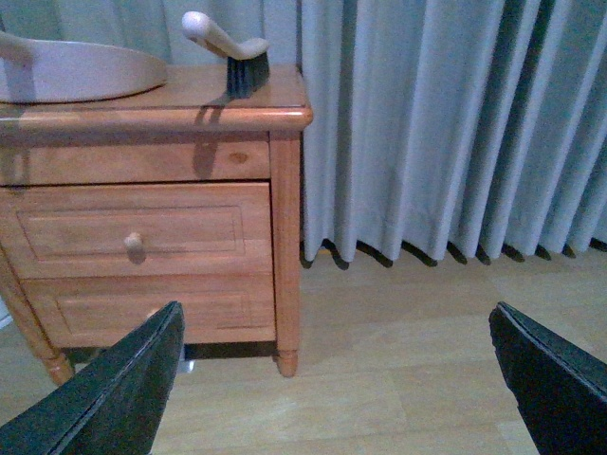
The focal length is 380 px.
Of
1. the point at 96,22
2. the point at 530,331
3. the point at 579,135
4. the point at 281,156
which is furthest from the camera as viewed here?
the point at 579,135

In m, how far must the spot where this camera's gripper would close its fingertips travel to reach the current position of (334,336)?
0.75

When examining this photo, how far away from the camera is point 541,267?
1.02 metres

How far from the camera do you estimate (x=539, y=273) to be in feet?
3.29

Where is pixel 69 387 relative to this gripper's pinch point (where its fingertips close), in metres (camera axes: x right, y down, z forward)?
(-0.051, 0.006, -0.031)

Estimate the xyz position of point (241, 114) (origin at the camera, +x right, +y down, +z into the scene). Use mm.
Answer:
(-72, -136, 437)

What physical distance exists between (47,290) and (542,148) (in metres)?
1.02

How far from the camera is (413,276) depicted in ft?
3.24

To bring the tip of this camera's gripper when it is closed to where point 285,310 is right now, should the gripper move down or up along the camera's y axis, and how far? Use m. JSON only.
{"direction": "down", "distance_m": 0.099}

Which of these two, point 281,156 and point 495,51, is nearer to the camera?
point 281,156

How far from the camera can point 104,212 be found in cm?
49.0

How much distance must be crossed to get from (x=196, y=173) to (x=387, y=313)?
1.899ft

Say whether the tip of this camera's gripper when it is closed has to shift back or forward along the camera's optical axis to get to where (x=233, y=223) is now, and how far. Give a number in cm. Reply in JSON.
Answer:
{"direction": "forward", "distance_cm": 40.9}

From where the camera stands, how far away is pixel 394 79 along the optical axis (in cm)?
80.0

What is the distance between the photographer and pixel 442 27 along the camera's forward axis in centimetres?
72.0

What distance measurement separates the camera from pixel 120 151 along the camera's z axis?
457 millimetres

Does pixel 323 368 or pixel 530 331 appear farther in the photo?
pixel 323 368

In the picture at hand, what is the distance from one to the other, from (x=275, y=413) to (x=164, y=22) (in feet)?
2.51

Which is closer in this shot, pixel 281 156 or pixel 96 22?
pixel 281 156

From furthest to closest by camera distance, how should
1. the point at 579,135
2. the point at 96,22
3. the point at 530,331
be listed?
the point at 579,135
the point at 96,22
the point at 530,331

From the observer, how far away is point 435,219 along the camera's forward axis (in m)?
0.96

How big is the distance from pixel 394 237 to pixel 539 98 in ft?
1.44

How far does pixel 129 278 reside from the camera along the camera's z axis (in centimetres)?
53.1

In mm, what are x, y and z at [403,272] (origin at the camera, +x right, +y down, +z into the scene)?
(264, 108, 1000)

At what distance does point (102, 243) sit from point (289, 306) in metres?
0.28

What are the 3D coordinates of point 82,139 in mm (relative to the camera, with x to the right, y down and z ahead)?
(-264, -110, 446)

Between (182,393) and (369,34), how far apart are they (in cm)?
74.8
